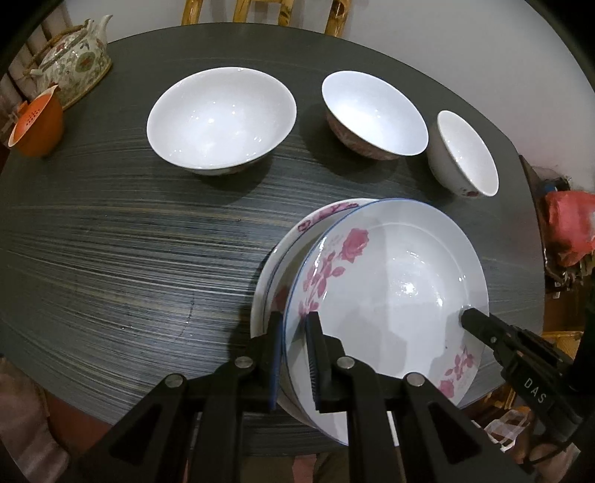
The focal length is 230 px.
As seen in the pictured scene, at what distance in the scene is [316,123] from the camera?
0.695ft

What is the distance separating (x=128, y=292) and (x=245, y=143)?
160 mm

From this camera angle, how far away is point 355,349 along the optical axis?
139mm

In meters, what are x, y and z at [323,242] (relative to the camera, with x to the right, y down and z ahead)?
(0.017, -0.008, 0.126)

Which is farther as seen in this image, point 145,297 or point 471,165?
point 471,165

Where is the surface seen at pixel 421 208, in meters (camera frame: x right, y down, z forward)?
(0.093, -0.035, 0.146)

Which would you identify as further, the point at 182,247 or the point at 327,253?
the point at 182,247

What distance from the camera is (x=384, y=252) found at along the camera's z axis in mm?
152

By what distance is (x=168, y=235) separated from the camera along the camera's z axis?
16.5 cm

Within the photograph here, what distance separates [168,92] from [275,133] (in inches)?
3.96

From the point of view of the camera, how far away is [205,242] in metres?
0.171

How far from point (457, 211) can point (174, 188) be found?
322mm

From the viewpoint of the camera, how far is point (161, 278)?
0.159 meters

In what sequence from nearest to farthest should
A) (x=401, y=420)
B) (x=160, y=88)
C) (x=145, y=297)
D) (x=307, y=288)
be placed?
(x=401, y=420) → (x=307, y=288) → (x=145, y=297) → (x=160, y=88)

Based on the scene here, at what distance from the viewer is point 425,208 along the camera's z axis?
146mm

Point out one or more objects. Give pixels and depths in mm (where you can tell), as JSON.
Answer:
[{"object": "orange cup", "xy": [37, 126]}, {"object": "red bag", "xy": [569, 226]}, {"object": "flowered teapot", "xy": [71, 58]}, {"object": "dark striped round table", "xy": [130, 260], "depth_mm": 155}]

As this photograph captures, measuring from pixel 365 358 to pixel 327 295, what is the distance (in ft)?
0.176

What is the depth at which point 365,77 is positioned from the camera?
179 mm
